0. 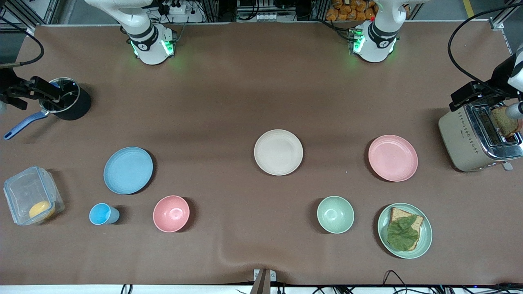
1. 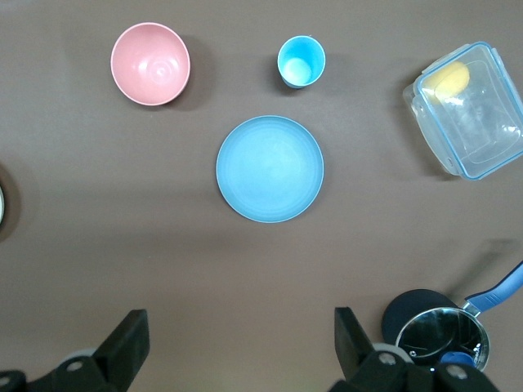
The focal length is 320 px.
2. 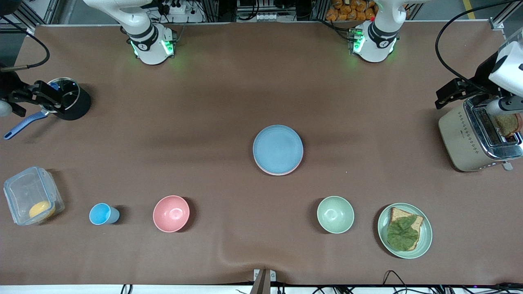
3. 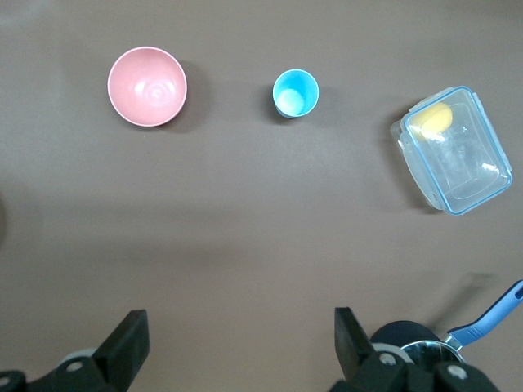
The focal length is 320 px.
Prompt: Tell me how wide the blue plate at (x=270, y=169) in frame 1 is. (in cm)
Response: 20.4 centimetres

